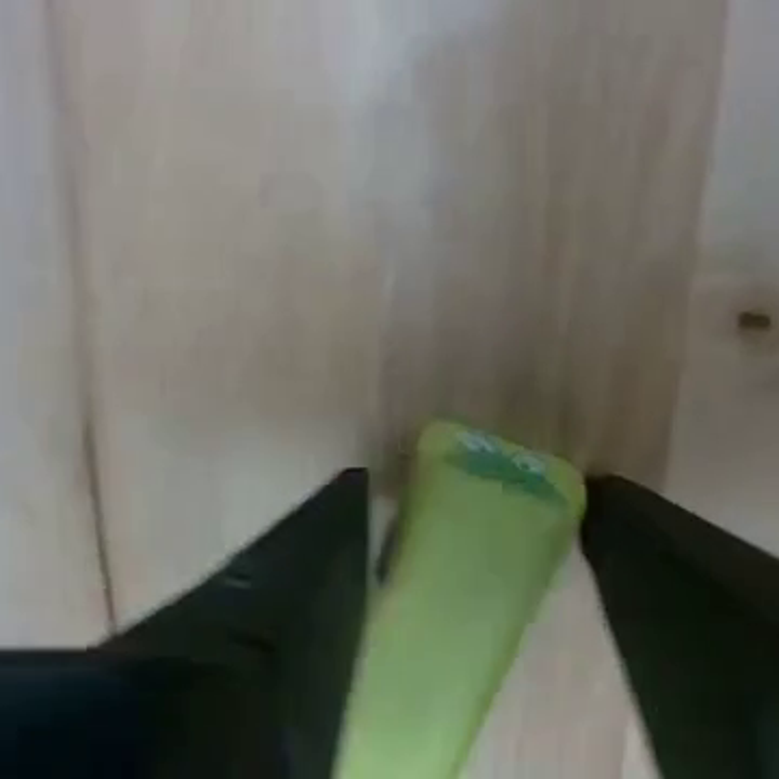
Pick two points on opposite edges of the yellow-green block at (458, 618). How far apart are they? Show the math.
Actual size ≈ 2.0 cm
Edges: (373, 593), (522, 638)
Size in pixels = √((522 − 373)² + (638 − 593)²) = 156 px
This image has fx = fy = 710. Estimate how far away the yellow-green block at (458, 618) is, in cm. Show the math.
Depth = focal length × actual size ÷ size in pixels = 710 × 2.0 ÷ 156 = 9.1 cm
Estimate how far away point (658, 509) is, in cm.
8.0
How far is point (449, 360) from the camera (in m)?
0.079
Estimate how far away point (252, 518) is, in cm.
9.1
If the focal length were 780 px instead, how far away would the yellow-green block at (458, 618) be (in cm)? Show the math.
Depth = focal length × actual size ÷ size in pixels = 780 × 2.0 ÷ 156 = 10.0 cm
